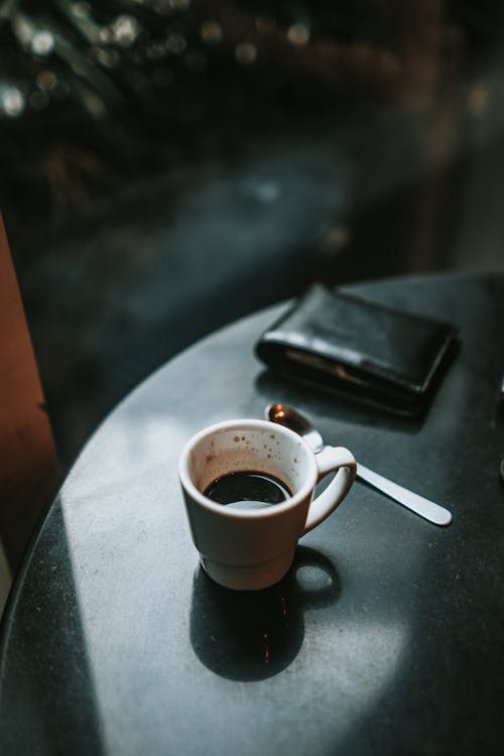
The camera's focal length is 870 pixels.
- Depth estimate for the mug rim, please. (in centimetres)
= 36.6
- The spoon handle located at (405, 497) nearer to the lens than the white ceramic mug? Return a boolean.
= false
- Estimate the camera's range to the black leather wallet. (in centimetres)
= 51.9
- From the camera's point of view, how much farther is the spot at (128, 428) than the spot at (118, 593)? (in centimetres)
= 9.0
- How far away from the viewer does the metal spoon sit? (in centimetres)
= 45.9
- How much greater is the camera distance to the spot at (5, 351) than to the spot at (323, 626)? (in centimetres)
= 9.0
